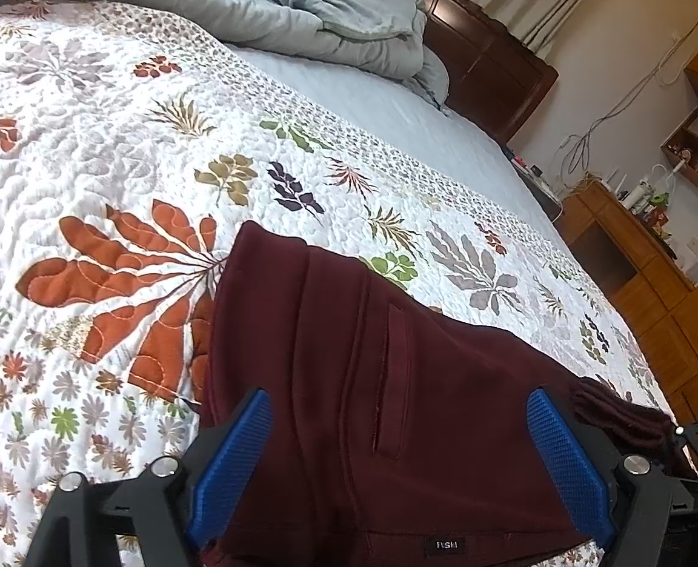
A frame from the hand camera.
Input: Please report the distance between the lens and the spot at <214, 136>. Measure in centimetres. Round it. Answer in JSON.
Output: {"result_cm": 35}
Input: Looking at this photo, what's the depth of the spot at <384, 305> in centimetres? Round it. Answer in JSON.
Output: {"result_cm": 23}
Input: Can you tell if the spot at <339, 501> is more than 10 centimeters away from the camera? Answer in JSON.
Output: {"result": true}
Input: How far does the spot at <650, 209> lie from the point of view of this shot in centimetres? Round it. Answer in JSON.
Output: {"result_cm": 195}
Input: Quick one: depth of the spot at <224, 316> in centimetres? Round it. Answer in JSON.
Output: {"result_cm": 17}
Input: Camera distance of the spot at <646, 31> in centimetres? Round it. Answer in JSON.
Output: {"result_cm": 134}
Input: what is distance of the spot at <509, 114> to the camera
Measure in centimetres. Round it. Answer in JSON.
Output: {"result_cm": 174}
